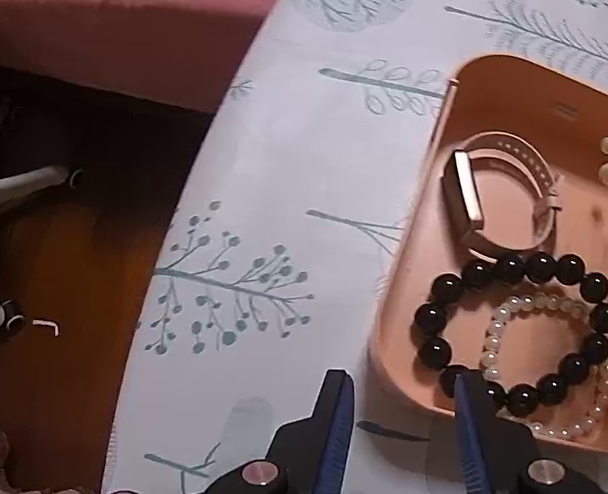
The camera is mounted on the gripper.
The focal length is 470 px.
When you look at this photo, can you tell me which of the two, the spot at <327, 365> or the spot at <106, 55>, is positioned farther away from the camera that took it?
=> the spot at <106, 55>
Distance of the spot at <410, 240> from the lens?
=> around 22.3 centimeters
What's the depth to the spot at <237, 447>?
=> around 19.6 centimeters
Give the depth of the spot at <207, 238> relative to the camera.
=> around 23.1 centimeters
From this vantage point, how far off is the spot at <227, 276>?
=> around 22.5 centimeters
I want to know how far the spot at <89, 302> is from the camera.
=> around 90.9 centimeters
